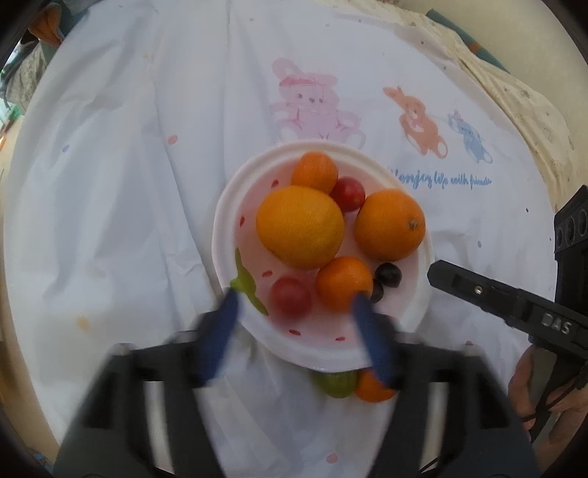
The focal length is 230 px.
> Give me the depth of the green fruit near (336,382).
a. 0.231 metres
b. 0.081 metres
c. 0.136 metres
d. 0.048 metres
c. 0.136 metres
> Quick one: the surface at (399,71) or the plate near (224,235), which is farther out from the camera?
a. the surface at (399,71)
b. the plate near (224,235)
a. the surface at (399,71)
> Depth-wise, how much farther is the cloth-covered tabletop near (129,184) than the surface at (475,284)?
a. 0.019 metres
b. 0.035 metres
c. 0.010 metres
b. 0.035 metres
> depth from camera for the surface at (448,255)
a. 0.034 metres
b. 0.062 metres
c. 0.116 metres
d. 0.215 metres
d. 0.215 metres
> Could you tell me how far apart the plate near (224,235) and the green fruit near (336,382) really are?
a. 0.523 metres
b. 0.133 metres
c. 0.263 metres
b. 0.133 metres
